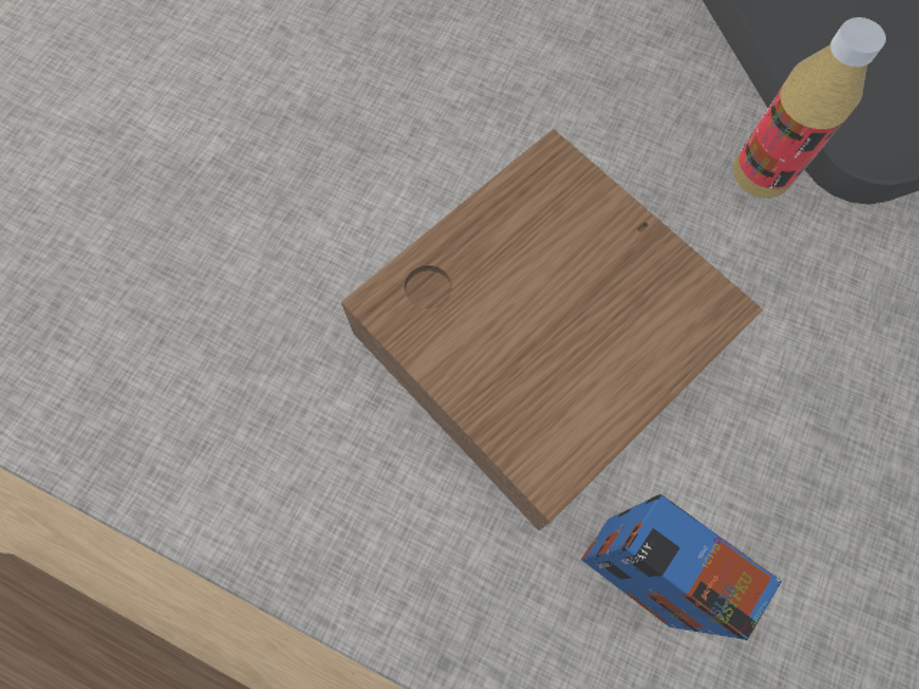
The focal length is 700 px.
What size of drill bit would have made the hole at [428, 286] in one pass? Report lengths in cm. 3.5
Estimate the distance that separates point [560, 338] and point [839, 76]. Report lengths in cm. 26.4
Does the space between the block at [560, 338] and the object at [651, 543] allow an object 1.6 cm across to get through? yes
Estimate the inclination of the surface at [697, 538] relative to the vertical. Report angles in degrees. 90
